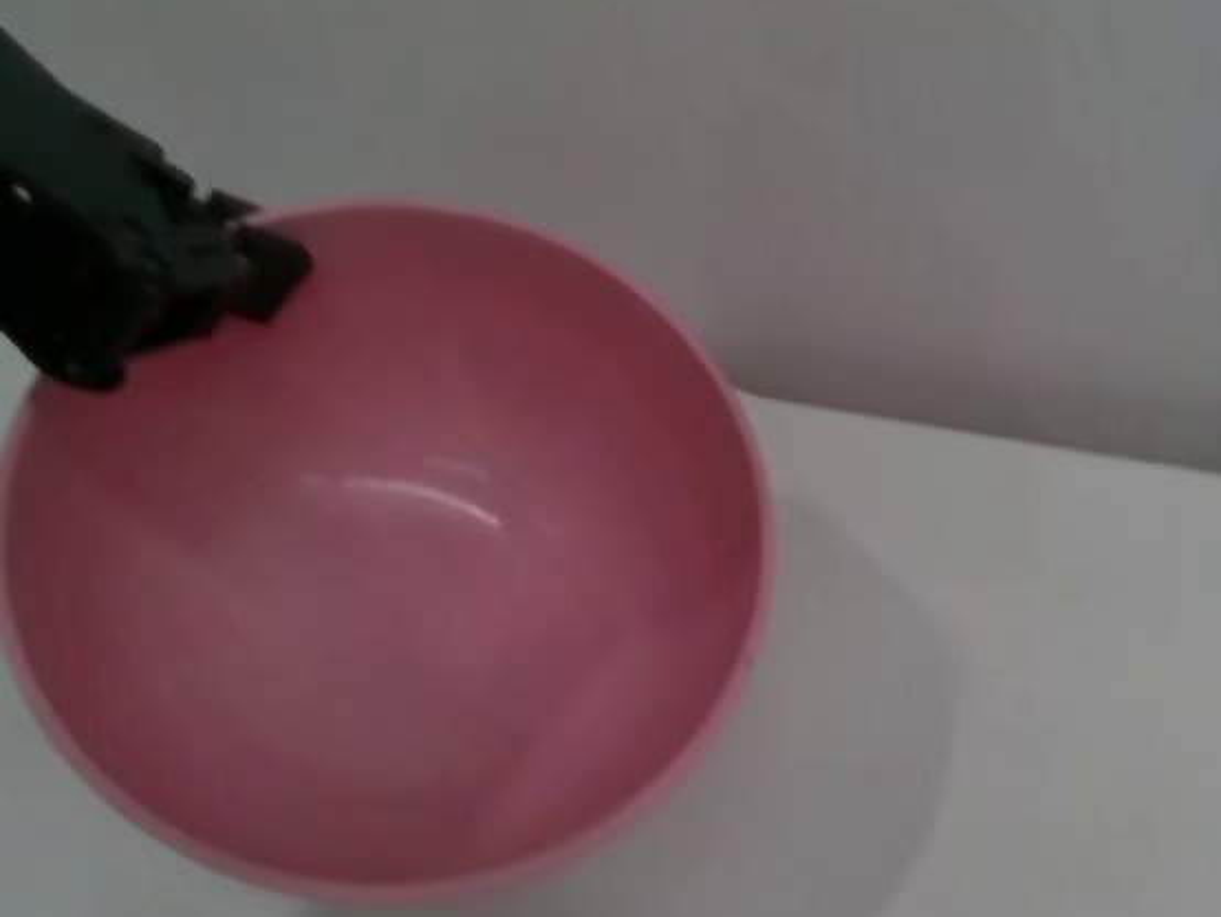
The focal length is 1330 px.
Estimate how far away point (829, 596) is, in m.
0.426
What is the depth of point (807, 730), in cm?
39.4
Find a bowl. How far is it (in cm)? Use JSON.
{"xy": [386, 569], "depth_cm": 35.3}
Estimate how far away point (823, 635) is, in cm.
41.6
